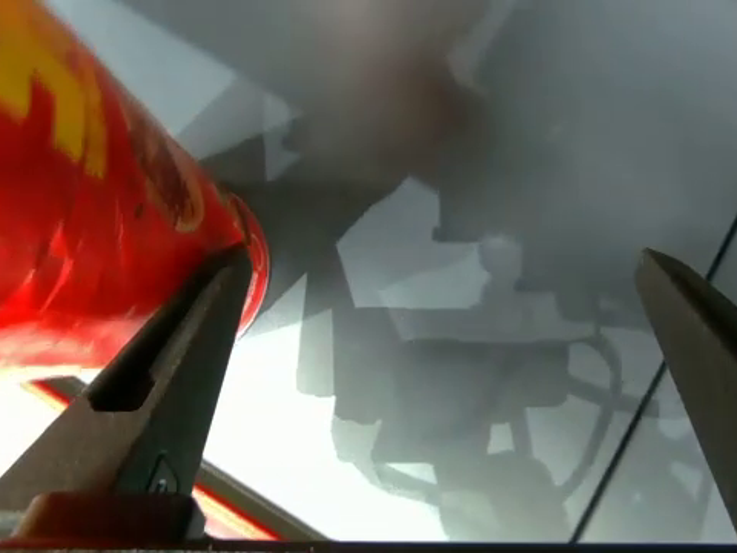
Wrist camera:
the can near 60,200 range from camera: 7.4 cm.
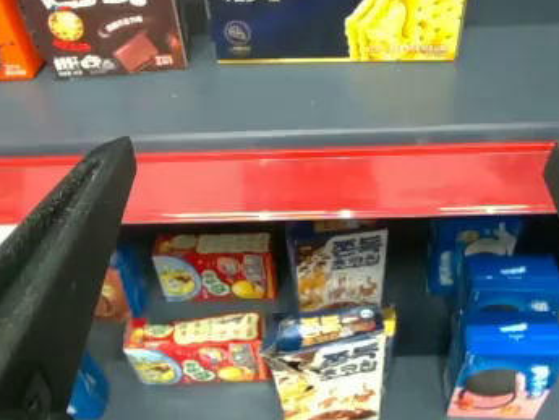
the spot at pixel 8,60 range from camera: 35.2 cm.
